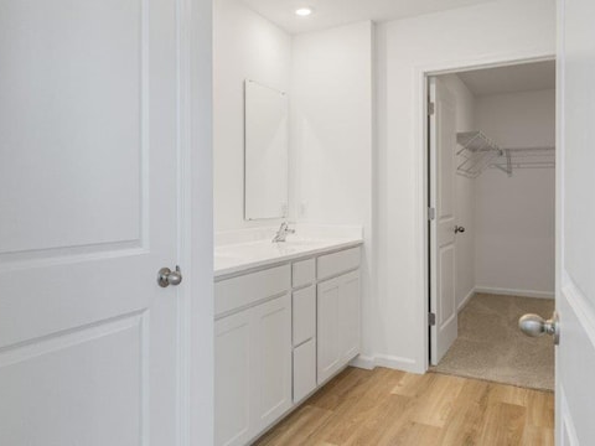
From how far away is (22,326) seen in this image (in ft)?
3.35

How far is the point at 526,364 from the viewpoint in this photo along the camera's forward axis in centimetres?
362

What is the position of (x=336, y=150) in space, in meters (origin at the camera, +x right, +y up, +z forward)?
(0.28, 0.53, 3.61)

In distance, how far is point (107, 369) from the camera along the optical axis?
1.24m

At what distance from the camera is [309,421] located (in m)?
2.65

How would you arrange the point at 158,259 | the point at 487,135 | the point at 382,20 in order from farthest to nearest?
the point at 487,135
the point at 382,20
the point at 158,259

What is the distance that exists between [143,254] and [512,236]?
18.5ft

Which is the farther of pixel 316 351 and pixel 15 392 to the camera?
pixel 316 351

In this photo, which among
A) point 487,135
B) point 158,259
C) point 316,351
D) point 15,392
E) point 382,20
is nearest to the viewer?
point 15,392

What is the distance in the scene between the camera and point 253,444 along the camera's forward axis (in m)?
2.39

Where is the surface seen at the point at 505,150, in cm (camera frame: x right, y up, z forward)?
(246, 86, 602)

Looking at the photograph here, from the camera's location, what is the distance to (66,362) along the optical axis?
1.13 m

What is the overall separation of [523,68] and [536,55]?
1869 mm

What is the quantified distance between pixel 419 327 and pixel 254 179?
1.54 metres

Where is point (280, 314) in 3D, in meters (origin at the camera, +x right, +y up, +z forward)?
(-0.09, -0.46, 2.46)

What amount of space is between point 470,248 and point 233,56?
13.3ft

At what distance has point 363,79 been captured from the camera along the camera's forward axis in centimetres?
350

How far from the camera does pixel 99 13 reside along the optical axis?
1203mm

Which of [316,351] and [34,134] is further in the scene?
[316,351]

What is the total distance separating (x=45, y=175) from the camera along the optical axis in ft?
3.51

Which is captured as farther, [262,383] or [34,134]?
[262,383]

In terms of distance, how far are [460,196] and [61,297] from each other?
473 cm

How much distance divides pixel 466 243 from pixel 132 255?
5.06 metres
